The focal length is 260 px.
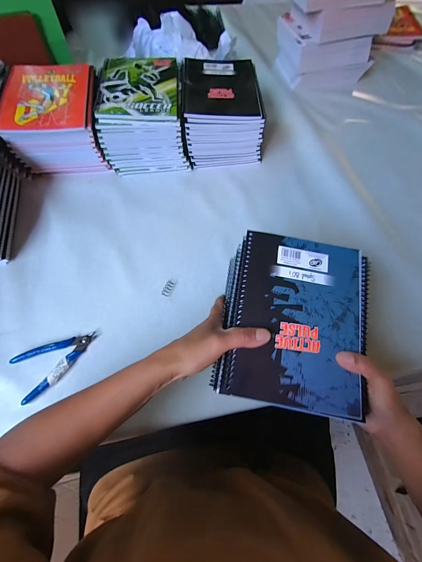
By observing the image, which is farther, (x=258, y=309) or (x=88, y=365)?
(x=88, y=365)

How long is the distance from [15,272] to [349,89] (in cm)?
95.7

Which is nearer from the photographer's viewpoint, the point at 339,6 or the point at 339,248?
the point at 339,248

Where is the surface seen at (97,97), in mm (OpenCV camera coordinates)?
(-213, -344, 496)

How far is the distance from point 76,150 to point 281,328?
1.656 ft

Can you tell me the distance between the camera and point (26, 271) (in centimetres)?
46.1

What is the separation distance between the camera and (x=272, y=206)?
54.8 centimetres

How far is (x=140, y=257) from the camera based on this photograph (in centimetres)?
48.6

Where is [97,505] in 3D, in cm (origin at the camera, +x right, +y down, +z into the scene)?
(-18.6, 36.7, 43.2)

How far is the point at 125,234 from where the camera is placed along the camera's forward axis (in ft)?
1.65

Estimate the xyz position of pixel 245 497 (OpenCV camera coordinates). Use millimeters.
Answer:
(38, 237, 289)

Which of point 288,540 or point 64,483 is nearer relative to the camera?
point 288,540

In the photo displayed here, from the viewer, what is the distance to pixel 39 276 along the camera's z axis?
1.508 feet

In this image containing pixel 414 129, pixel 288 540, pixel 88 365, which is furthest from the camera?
pixel 414 129

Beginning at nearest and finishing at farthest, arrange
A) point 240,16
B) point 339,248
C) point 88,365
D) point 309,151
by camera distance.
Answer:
point 339,248, point 88,365, point 309,151, point 240,16

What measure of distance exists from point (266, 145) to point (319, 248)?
0.40 metres

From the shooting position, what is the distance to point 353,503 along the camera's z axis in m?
1.01

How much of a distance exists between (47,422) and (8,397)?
0.523ft

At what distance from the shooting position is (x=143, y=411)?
14.92 inches

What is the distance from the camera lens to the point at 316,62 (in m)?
0.66

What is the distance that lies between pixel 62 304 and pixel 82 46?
31.48 inches

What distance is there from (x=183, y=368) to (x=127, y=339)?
0.17 meters

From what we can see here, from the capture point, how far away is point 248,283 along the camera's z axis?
0.32 m
